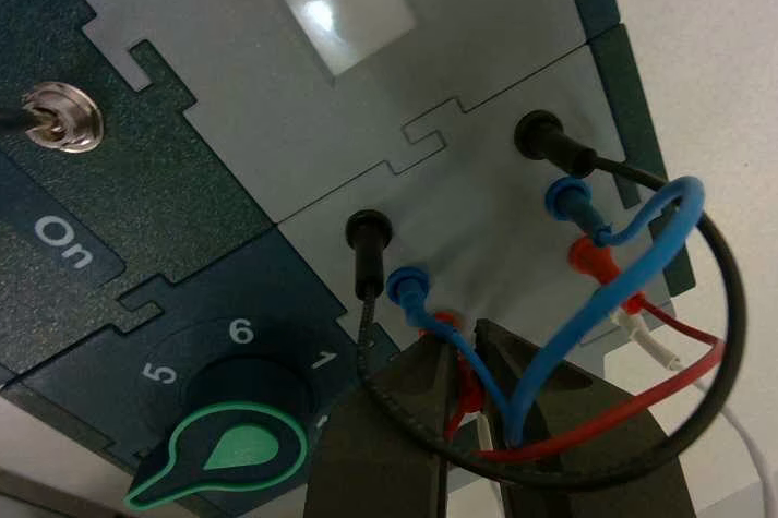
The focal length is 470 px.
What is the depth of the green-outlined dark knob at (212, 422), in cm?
15.9
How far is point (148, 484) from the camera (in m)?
0.147
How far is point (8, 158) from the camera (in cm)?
11.4
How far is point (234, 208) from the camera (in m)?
0.129
